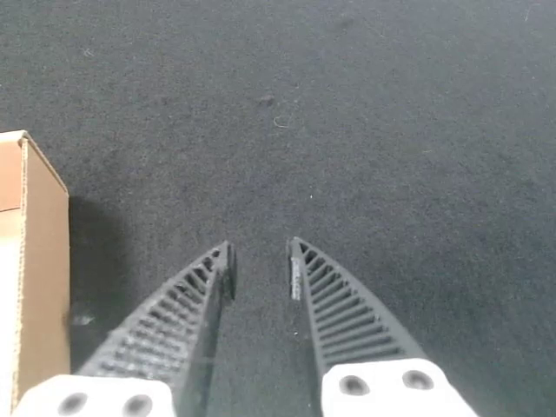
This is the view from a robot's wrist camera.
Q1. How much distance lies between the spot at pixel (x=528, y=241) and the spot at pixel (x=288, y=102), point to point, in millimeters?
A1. 169 millimeters

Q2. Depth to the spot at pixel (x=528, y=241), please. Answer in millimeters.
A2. 218 millimeters

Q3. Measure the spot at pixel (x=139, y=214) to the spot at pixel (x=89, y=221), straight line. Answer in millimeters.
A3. 27 millimeters

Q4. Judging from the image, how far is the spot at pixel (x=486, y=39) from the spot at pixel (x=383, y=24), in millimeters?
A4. 82 millimeters

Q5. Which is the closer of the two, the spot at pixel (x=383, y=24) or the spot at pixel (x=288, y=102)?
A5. the spot at pixel (x=288, y=102)

